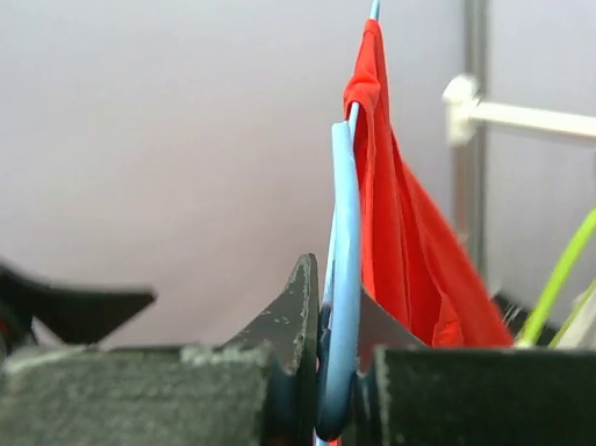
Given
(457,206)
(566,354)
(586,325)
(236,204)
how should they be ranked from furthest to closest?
(457,206), (236,204), (586,325), (566,354)

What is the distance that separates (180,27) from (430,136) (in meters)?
0.454

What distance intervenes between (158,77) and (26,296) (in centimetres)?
31.8

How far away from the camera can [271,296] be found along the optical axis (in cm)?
76.6

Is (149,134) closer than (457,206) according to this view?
Yes

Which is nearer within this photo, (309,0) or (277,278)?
(309,0)

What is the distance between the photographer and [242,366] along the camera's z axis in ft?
0.114

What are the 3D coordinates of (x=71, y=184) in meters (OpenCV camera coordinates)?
(-0.272, -0.047, 0.564)

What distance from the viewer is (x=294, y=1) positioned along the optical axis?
0.597 metres

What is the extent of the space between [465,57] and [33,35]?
0.634 metres

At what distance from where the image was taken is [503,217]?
0.875 metres

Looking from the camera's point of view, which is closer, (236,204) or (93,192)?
(93,192)

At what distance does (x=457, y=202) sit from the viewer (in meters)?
0.853

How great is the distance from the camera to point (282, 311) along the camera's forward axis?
3.85 inches

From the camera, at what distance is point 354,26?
647 mm

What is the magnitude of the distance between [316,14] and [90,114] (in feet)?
1.053

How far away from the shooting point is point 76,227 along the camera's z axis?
58.2 cm

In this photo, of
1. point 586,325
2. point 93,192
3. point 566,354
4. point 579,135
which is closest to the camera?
point 566,354

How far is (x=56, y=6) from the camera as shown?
494 millimetres

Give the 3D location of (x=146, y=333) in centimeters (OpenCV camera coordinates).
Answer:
(-21.9, 16.2, 68.6)

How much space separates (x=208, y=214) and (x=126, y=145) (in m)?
0.145

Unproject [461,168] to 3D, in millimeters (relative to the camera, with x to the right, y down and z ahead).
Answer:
(309, -102, 835)

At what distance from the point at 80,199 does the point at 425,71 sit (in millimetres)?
549
